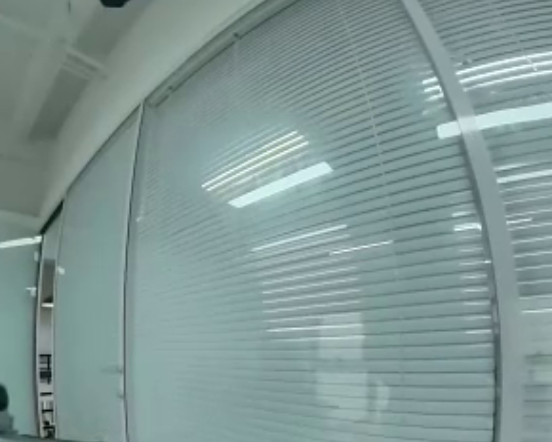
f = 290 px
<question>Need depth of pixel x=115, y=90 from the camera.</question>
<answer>183.6 centimeters.</answer>
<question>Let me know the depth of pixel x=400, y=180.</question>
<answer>54.2 centimeters.</answer>
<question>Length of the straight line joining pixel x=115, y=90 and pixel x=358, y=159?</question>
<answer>190.4 centimeters.</answer>
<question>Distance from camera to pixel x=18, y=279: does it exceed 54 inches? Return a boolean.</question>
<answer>True</answer>
